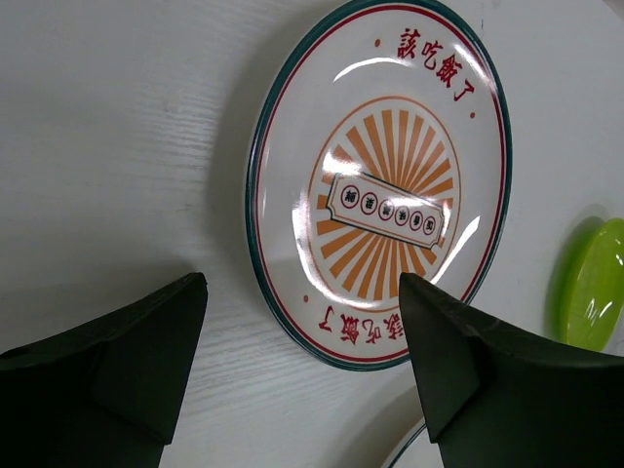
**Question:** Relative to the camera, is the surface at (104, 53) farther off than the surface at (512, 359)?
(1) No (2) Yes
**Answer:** 2

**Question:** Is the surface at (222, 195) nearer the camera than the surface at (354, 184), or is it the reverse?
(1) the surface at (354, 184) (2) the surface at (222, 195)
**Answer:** 2

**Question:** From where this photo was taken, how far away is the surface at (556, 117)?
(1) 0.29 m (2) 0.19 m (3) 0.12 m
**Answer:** 1

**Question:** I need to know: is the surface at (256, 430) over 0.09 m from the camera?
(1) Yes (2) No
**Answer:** 1

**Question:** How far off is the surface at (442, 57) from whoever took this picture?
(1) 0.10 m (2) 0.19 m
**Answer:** 2

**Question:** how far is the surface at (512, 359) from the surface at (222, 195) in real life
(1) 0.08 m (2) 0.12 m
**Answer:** 2

